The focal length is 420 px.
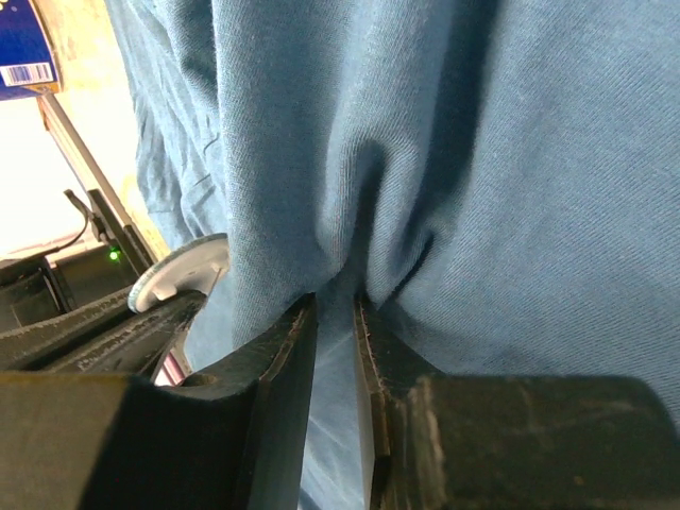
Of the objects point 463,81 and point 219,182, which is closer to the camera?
point 463,81

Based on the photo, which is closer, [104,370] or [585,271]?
[585,271]

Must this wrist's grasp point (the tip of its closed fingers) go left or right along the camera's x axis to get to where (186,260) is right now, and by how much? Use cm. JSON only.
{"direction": "left", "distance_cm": 4.8}

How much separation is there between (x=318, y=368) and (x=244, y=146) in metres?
0.111

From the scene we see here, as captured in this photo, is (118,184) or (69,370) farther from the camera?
(118,184)

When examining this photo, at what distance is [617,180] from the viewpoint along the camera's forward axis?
7.5 centimetres

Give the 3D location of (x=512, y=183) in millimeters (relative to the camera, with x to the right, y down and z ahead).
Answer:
(35, -15, 89)

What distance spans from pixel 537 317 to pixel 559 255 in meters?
0.017

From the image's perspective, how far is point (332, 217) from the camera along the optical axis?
0.109 m

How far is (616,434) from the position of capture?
0.101 feet

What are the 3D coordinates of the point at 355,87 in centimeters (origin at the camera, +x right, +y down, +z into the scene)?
(0.2, -3.5, 8.8)

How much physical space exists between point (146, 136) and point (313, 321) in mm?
188

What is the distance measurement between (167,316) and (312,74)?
0.324 feet

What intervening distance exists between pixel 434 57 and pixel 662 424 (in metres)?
0.070

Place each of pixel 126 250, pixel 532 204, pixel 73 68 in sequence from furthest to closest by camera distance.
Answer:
1. pixel 126 250
2. pixel 73 68
3. pixel 532 204

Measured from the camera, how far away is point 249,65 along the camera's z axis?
9.2cm

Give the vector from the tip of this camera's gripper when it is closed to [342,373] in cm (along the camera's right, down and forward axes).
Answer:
(0.3, 3.2, 2.7)

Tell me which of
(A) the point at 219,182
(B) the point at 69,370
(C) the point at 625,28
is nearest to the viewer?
(C) the point at 625,28

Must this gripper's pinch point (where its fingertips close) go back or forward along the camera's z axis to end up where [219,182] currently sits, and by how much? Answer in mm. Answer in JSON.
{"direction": "forward", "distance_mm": 47}

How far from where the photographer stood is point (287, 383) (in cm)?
8.2

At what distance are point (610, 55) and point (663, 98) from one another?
1.1cm

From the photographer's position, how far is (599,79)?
72 mm

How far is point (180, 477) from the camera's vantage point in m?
0.041

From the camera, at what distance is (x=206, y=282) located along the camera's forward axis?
0.514ft

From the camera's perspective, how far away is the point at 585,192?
80 millimetres

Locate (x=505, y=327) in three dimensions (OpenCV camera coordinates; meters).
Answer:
(0.040, 0.019, 0.105)

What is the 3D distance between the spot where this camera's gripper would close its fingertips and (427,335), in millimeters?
37
